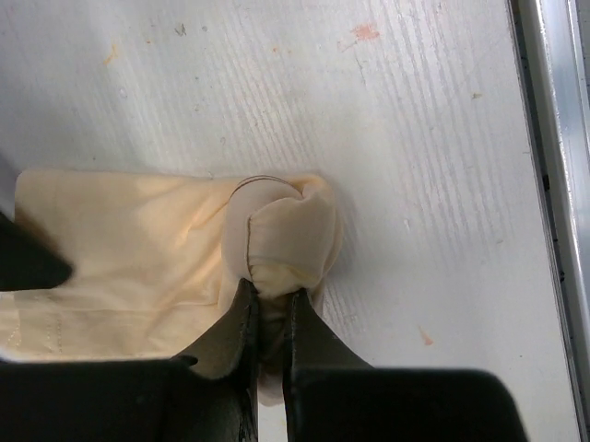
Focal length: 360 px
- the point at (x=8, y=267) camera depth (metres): 0.14
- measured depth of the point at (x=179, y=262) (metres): 0.15
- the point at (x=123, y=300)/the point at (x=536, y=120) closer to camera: point at (x=536, y=120)
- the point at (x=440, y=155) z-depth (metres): 0.14
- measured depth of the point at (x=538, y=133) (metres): 0.13
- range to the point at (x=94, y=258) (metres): 0.15
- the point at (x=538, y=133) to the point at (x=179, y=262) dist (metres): 0.15
